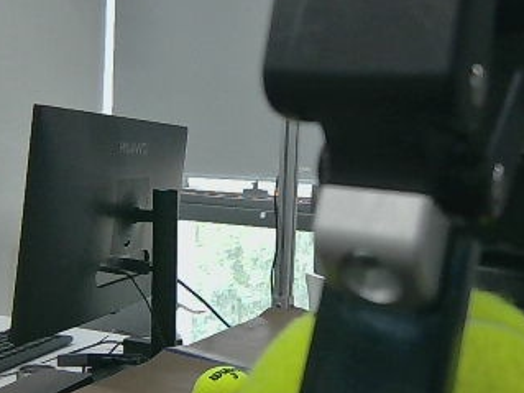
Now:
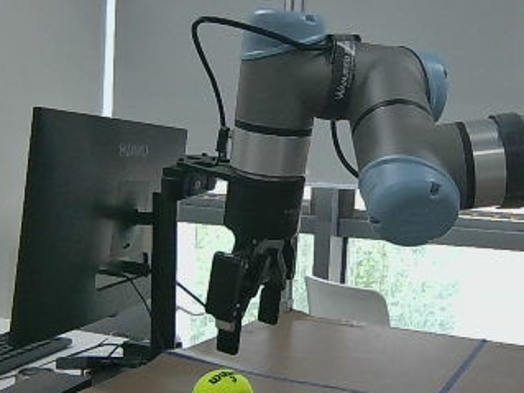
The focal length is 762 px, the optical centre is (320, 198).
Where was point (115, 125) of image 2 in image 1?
[115, 123]
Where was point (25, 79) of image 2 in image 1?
[25, 76]
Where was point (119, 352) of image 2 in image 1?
[119, 349]
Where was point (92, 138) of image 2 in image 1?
[92, 137]
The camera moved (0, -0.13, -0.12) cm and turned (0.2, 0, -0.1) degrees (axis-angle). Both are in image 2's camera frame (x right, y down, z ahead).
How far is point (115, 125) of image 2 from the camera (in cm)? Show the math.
In image 1: (115, 123)
Lens distortion: small
Without the rotation = (115, 123) rotated by (-0.2, 0, 0.1) degrees = (115, 125)
Parallax in x = 115 - 115 = 0 px, too small to triangulate
Estimated depth ≈ 115.6 cm
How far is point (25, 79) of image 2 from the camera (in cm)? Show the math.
In image 1: (25, 76)
Lens distortion: small
Without the rotation = (25, 76) rotated by (-0.2, 0, 0.1) degrees = (25, 78)
Parallax in y = 78 - 79 = -1 px, too small to triangulate
Estimated depth ≈ 239.2 cm
